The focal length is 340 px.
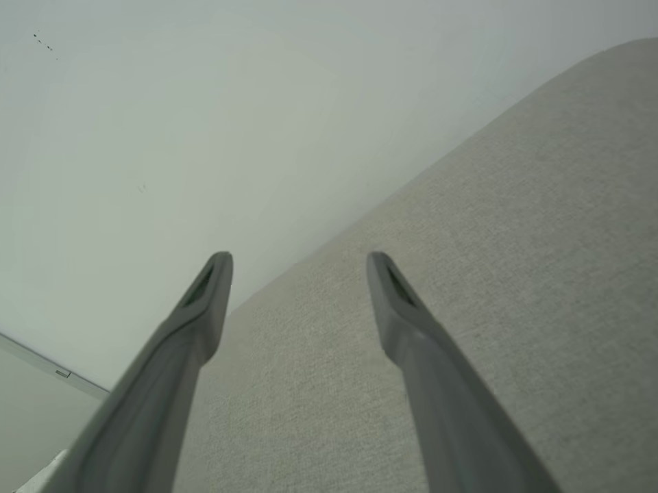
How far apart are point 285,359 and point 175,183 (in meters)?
0.434

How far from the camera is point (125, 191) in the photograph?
61.6 cm

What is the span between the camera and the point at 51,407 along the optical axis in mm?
819

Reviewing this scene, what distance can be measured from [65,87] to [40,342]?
0.725 metres

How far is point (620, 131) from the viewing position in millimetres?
270

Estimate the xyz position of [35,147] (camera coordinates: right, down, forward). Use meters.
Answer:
(-0.552, -0.187, 0.562)

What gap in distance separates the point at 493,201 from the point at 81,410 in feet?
3.744

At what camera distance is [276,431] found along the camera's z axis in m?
0.284

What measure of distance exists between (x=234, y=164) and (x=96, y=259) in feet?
1.324

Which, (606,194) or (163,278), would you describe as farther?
(163,278)

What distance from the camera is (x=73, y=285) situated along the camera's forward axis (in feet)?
2.408

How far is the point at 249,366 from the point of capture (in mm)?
381

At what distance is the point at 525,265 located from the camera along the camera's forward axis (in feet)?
0.794

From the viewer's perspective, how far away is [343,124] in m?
0.569

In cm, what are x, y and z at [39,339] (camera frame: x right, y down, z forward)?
(-80.1, 25.9, 83.3)

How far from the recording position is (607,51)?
379 mm

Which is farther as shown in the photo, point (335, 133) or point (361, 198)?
point (361, 198)

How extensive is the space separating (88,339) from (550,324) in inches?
40.15

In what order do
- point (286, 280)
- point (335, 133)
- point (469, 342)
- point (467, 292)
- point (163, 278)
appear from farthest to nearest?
point (163, 278) > point (335, 133) > point (286, 280) > point (467, 292) > point (469, 342)

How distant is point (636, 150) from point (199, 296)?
0.310 meters

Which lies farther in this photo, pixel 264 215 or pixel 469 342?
pixel 264 215

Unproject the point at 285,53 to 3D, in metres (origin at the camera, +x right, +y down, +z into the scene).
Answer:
(-0.068, -0.300, 0.508)

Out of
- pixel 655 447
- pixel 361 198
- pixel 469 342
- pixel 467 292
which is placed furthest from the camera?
pixel 361 198
